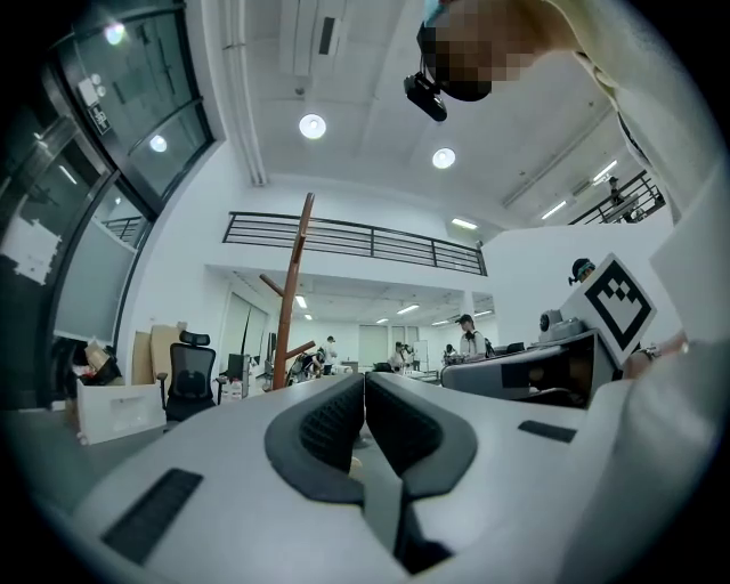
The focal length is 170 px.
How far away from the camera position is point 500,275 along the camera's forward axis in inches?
145.70

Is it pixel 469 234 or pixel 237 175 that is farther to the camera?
pixel 469 234

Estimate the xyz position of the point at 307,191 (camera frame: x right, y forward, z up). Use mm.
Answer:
(-1437, 3983, 2546)

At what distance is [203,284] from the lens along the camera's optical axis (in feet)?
8.66

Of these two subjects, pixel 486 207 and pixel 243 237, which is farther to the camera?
pixel 486 207

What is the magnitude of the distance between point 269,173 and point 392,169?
324.5cm

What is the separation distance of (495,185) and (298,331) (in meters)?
9.40

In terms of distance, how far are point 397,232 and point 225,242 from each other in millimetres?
3850

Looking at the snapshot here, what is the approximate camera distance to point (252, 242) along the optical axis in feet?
10.54

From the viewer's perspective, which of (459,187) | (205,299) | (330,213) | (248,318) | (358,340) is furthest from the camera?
(358,340)

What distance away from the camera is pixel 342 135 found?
10.543ft

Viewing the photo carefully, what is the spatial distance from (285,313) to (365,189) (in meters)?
4.73

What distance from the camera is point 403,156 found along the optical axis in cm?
376.7

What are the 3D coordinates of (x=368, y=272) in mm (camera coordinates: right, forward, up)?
(110, 3357, 349)

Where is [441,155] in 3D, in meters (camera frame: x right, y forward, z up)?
(1.847, 3.256, 3.160)

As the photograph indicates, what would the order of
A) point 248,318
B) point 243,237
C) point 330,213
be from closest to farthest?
point 243,237
point 330,213
point 248,318

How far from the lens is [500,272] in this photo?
12.172 feet

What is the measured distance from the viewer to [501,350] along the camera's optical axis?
8.351ft

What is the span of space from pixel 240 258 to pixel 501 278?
5863mm

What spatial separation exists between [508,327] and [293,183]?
21.082ft

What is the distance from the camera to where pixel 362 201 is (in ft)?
13.86

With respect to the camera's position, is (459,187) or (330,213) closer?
(330,213)

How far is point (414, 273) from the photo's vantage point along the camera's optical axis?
3586 mm
